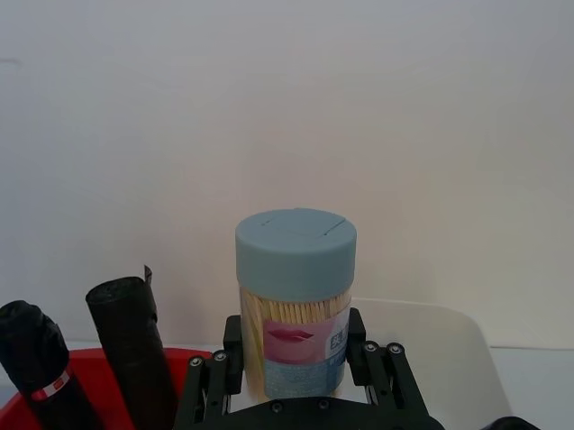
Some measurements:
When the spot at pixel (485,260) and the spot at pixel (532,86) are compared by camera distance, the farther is the spot at pixel (485,260).
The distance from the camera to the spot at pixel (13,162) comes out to 15.1in.
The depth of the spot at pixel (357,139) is 12.7in.
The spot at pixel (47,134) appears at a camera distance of 14.4in.
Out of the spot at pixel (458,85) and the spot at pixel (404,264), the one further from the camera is the spot at pixel (404,264).
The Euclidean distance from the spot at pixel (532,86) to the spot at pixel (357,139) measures 5.6in.
